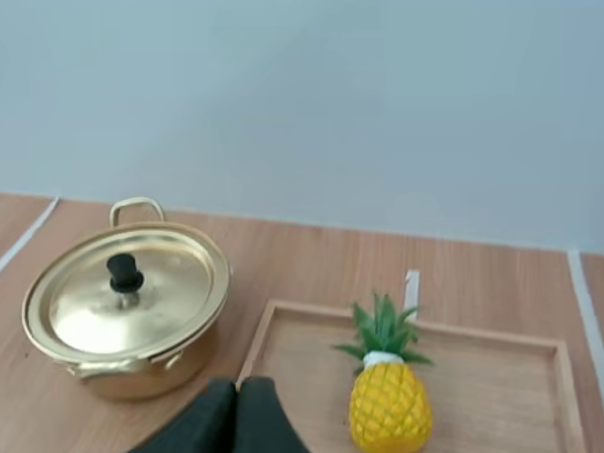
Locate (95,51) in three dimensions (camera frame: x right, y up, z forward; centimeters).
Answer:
(-21.2, 17.9, 55.7)

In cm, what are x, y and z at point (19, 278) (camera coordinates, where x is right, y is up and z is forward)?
(-26.9, -5.0, 50.4)

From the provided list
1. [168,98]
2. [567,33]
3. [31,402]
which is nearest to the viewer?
[31,402]

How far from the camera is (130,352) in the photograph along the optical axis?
356 mm

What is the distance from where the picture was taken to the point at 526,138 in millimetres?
513

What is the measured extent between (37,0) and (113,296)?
12.82 inches

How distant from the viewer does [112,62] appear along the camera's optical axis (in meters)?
0.561

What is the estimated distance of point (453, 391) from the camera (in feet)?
1.262

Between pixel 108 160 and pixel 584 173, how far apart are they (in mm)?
529

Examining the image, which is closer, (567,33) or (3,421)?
(3,421)

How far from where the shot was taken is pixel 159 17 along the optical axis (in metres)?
0.513

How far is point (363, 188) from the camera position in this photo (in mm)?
595

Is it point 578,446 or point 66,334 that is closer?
point 578,446

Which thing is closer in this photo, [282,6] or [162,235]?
[162,235]

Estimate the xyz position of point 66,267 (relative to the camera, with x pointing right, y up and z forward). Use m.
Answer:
(-0.186, -0.033, 0.420)

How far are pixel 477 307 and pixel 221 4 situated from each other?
0.349 meters

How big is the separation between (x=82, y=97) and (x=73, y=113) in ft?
0.100

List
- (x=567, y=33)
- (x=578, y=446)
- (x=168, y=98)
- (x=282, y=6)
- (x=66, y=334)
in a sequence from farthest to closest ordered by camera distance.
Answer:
(x=168, y=98) → (x=282, y=6) → (x=567, y=33) → (x=66, y=334) → (x=578, y=446)

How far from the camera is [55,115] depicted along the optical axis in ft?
2.065

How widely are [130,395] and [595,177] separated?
1.542 ft

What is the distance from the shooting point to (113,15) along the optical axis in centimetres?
52.2

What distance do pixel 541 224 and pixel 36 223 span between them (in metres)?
0.537

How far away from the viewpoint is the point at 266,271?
0.493 metres
